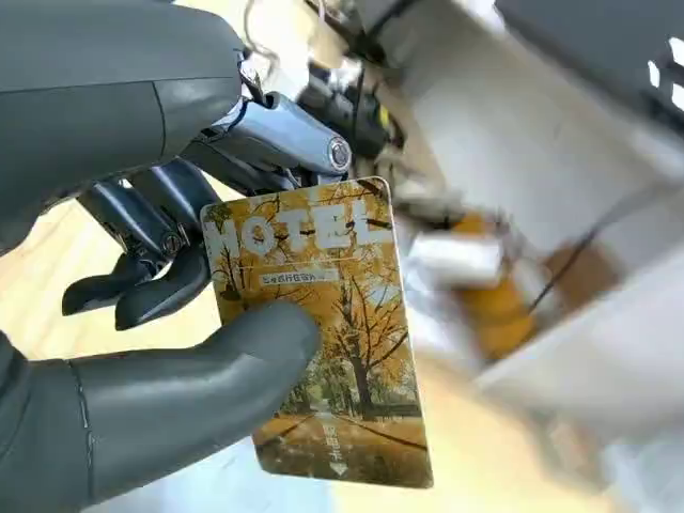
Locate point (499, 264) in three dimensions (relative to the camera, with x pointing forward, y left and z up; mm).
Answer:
(513, -168, -9)

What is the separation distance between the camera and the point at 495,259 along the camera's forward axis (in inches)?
20.19

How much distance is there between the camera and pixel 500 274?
516 millimetres

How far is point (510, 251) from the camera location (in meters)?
0.528

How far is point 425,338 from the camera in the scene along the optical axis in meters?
0.415

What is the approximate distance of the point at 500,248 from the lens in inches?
20.39

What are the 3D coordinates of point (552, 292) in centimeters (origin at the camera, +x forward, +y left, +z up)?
(48.9, -21.2, -3.7)

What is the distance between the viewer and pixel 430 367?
0.386 metres

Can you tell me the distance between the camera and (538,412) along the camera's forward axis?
467mm

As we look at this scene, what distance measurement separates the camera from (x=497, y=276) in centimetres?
51.4

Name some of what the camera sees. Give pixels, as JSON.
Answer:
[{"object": "card", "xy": [333, 330]}]
